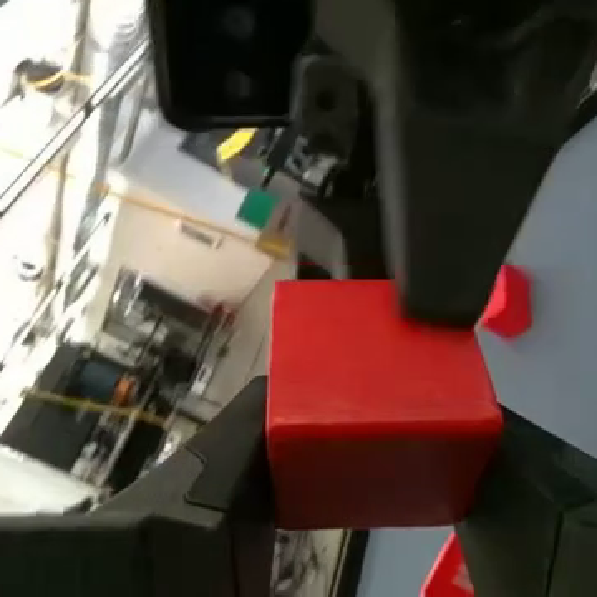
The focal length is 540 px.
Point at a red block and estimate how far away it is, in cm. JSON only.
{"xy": [373, 398], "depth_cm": 7.3}
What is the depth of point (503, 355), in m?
0.450
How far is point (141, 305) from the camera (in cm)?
488.6
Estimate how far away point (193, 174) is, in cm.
499.3
